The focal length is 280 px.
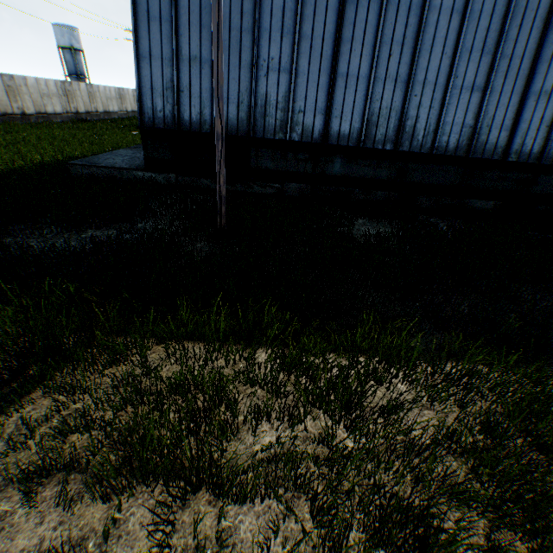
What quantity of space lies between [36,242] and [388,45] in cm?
1274

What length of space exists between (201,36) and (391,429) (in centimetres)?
1293

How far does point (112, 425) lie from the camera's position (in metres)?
3.07

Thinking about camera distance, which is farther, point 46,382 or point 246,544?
point 46,382

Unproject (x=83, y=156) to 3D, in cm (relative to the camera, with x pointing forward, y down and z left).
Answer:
(1321, -572, 923)

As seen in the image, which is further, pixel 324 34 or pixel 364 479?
pixel 324 34

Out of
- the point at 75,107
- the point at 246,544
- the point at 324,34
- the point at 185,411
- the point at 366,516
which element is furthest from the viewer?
the point at 75,107

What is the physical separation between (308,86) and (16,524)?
41.5 feet

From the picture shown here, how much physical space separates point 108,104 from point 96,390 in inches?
1738

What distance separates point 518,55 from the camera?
392 inches

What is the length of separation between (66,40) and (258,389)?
76.0 m

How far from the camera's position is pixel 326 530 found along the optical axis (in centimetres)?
234

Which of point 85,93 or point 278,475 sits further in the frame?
point 85,93

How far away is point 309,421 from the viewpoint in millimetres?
3441

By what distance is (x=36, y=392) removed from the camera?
347cm

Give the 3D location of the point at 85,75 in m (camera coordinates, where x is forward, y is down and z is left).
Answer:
(55.38, -40.23, 38.33)

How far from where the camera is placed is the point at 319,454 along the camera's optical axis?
3121 millimetres

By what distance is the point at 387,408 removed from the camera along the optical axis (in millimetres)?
3393

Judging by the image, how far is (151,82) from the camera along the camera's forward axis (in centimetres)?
1032

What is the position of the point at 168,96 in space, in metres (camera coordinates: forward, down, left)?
(10.46, -6.82, 4.10)

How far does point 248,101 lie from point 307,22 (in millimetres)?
3235

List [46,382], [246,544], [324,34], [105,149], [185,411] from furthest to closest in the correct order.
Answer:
[105,149], [324,34], [46,382], [185,411], [246,544]

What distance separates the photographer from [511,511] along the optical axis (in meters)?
2.73
